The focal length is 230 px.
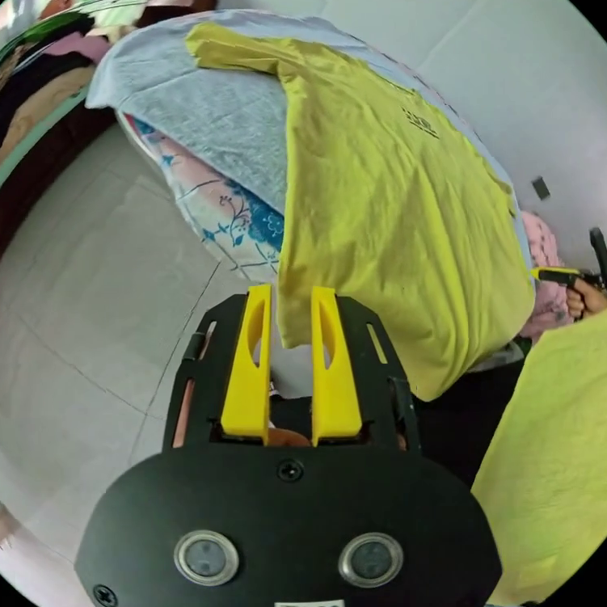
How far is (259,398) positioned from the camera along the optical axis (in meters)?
0.069

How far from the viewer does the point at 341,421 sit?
0.065 meters

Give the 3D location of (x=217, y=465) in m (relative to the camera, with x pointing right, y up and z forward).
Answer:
(-0.021, -0.041, 0.047)

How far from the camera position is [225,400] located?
0.067 metres

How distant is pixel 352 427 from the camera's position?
0.064 m

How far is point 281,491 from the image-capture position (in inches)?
1.72

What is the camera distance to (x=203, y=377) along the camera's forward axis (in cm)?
7.2

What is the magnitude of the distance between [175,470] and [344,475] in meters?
0.043

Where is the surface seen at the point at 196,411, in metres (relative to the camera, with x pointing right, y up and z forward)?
(-0.033, -0.034, 0.062)

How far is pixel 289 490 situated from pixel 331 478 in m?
0.011

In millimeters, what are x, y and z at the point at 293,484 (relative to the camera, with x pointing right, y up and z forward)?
(-2, -44, 45)

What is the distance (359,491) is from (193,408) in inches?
2.11

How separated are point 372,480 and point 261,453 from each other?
0.029 m

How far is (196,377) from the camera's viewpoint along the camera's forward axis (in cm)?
7.2

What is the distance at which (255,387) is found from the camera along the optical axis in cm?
7.2

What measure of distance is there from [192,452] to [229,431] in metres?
0.014

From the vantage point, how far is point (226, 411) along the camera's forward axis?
0.064 m

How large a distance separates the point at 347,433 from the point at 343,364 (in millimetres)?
25
